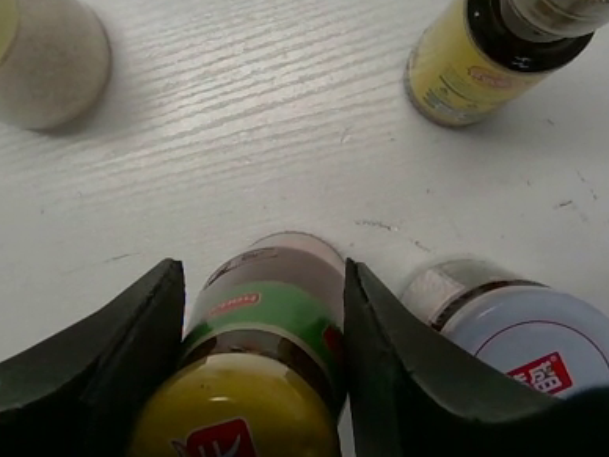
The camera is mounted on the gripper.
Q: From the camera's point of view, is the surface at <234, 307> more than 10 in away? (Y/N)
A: N
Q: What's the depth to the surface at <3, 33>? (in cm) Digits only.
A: 19.1
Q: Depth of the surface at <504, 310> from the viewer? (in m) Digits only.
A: 0.181
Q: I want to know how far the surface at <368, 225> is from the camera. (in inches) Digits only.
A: 10.8
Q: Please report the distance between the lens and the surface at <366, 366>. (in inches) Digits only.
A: 4.3
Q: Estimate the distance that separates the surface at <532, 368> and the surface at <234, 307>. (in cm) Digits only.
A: 10.2
